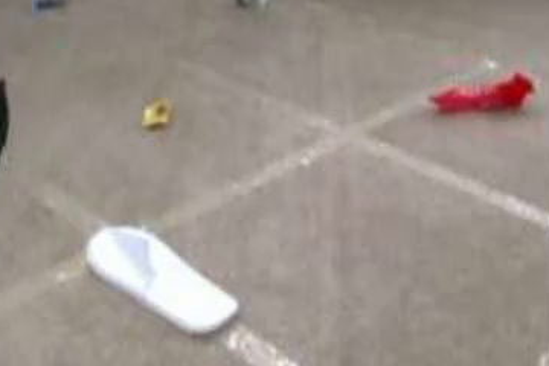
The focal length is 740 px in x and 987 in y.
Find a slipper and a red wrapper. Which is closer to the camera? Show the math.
Slipper: at (159, 276), depth ≈ 104.9 cm
Red wrapper: at (484, 93), depth ≈ 158.7 cm
Comparison: 104.9 < 158.7
Answer: slipper
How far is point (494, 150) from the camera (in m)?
1.427
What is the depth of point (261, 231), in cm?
117.1
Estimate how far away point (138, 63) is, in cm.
183.4
